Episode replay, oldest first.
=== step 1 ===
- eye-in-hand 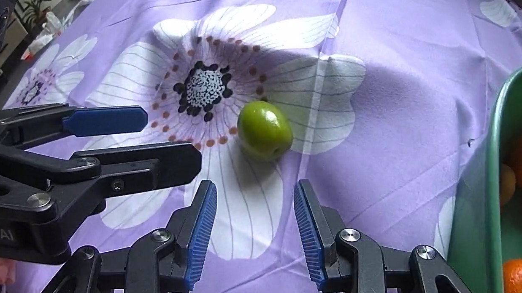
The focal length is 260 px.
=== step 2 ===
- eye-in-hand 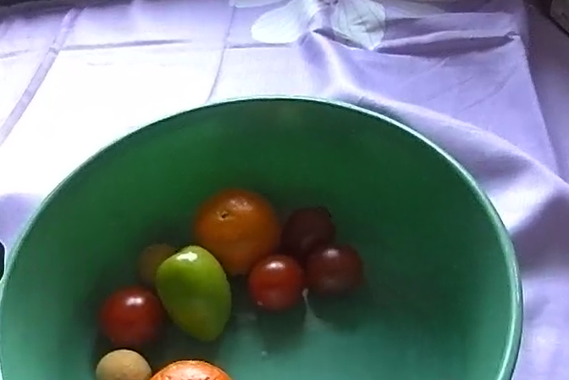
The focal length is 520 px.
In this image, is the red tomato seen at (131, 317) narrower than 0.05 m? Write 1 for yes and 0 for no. 1
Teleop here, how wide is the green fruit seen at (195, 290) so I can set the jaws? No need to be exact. The green fruit seen at (195, 290) is roughly 0.03 m across.
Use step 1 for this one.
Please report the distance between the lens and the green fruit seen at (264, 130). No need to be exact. Relative to the camera, the green fruit seen at (264, 130) sits at a depth of 0.15 m.
